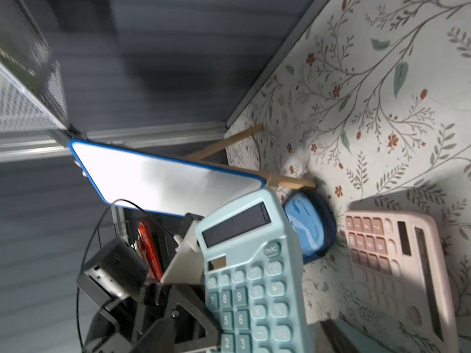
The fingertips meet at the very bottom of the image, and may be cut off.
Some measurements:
the pink calculator at column 403, row 274 left-right offset from the fingertips - 17 cm right
TCP advance needed to reach the pink calculator at column 403, row 274 - 13 cm
